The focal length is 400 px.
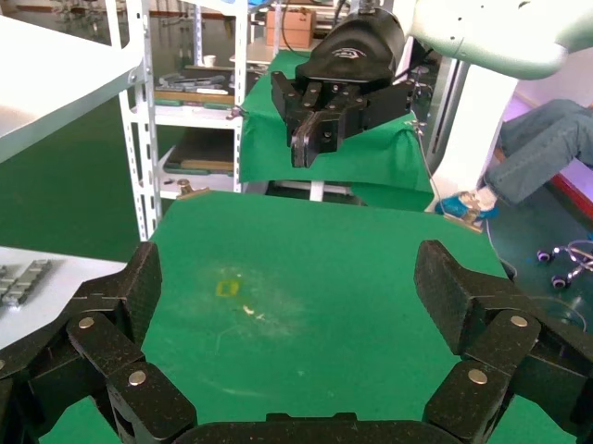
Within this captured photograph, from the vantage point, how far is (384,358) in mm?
516

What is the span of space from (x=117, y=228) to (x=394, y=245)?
5.687ft

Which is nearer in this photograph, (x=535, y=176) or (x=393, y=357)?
(x=393, y=357)

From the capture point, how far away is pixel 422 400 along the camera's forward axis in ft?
1.548

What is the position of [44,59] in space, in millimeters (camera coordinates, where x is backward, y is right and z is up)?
(-519, -344, 223)

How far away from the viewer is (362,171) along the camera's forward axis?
1.447 m

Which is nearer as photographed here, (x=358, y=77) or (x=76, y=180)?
(x=358, y=77)

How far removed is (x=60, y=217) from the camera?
6.809ft

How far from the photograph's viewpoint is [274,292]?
23.27 inches

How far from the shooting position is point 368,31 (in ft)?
1.170

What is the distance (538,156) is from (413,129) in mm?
777

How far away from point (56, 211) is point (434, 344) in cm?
219.7

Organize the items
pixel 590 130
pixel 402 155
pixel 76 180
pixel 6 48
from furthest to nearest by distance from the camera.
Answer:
pixel 76 180, pixel 590 130, pixel 402 155, pixel 6 48

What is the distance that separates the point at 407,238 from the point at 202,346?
427 millimetres

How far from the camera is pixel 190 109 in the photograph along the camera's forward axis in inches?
64.93

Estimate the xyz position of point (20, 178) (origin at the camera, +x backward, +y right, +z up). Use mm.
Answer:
(-2359, -1721, 276)

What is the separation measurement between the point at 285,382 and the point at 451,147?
5.850 ft

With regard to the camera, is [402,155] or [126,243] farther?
[126,243]

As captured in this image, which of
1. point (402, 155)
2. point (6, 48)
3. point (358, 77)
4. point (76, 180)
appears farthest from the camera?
point (76, 180)

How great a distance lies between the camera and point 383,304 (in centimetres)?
59.7

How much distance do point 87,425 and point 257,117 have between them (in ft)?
3.658

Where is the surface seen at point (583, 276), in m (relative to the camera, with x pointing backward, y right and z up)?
(-2.234, 1.489, -0.285)

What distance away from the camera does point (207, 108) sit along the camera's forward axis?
167.5cm
